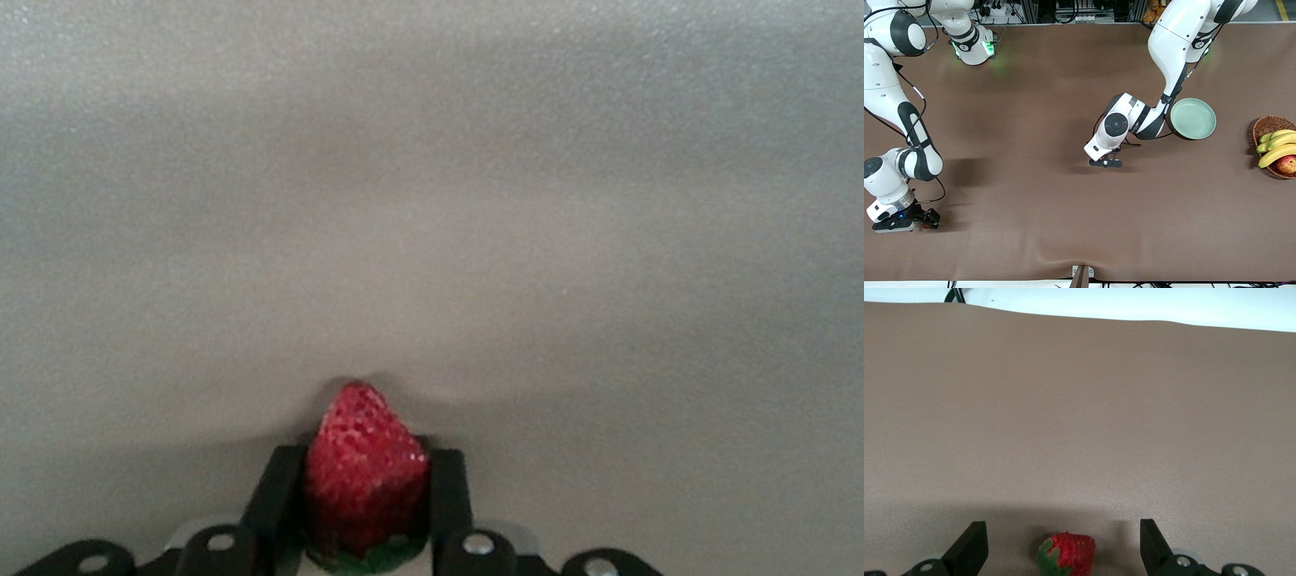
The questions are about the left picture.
Need the strawberry at (360,463)'s length. A rough figure will do. Spell it out.
Four centimetres
Give the depth of the strawberry at (360,463) relative to the camera. A rough figure will do. Spell it out.
Fourteen centimetres
